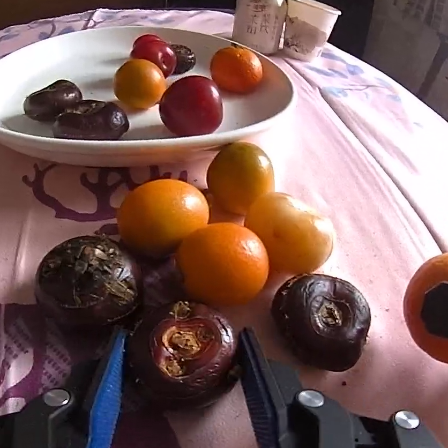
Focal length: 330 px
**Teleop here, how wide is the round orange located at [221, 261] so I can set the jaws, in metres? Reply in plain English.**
The estimated width of the round orange located at [221, 261] is 0.034 metres.

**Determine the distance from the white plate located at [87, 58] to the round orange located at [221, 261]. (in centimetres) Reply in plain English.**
distance from the white plate located at [87, 58] to the round orange located at [221, 261] is roughly 28.0 centimetres

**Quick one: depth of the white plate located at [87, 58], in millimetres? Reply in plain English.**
The white plate located at [87, 58] has a depth from the camera of 281 millimetres.

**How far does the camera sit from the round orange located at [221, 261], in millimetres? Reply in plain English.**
From the lens, the round orange located at [221, 261] is about 120 millimetres away.

